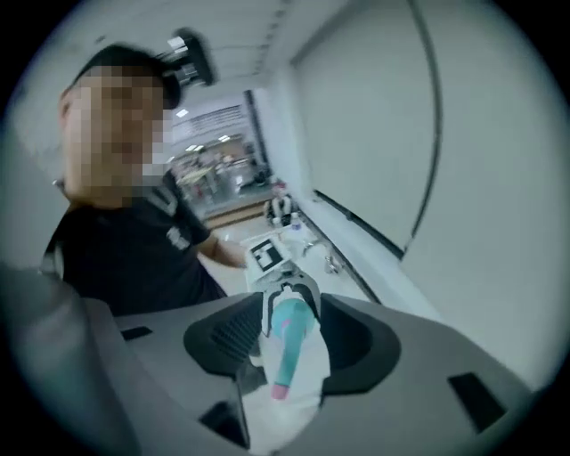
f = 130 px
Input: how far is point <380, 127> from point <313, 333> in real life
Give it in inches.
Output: Somewhere around 55.0 inches.
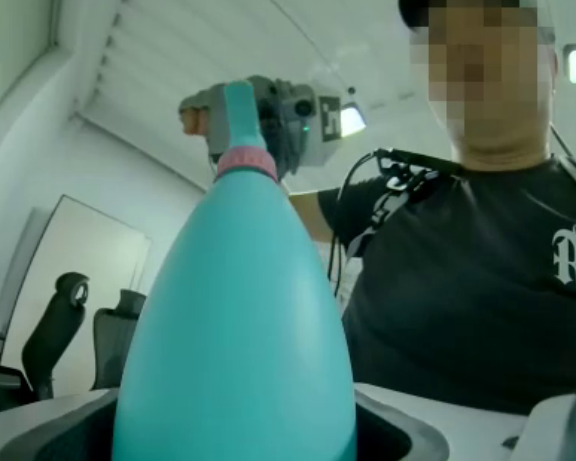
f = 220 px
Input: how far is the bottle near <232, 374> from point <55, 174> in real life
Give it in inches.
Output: Somewhere around 110.4 inches.
